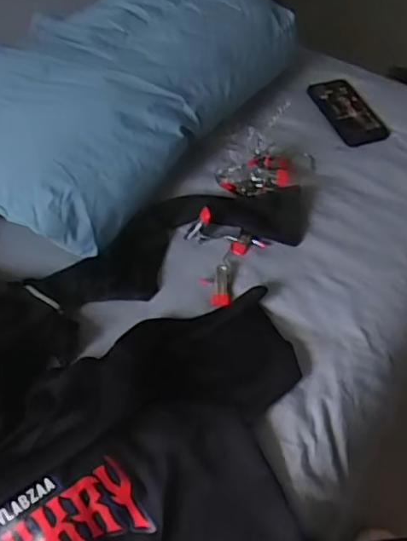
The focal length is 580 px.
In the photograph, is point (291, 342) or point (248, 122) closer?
point (291, 342)

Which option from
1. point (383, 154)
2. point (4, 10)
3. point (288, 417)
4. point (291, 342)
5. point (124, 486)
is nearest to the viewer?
point (124, 486)

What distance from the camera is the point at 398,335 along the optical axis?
0.763m

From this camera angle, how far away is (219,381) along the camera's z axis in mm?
665

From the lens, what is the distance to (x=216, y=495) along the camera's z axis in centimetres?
58.8

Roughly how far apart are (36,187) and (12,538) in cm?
40.2

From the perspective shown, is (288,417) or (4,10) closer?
(288,417)

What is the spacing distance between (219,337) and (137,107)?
0.331 m

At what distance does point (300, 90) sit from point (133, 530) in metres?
0.780

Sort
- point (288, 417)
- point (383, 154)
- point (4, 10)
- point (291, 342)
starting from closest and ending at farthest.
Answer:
point (288, 417) < point (291, 342) < point (383, 154) < point (4, 10)

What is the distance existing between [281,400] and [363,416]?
0.108 m

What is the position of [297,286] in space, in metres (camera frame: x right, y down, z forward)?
(0.126, 0.022, 0.780)

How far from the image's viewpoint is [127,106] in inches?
30.20

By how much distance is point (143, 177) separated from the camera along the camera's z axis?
0.802m

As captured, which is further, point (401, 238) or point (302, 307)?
point (401, 238)

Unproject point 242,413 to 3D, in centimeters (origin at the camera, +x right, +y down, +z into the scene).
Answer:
(4.3, 15.8, 63.7)

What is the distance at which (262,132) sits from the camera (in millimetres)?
985

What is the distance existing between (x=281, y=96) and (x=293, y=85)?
34mm

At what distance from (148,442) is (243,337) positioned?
0.581 ft

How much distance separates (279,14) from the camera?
0.970 meters

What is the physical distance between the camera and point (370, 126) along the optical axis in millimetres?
998

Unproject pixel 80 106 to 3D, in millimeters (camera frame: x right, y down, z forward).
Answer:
(-161, -215, 749)

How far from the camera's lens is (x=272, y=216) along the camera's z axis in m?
0.859
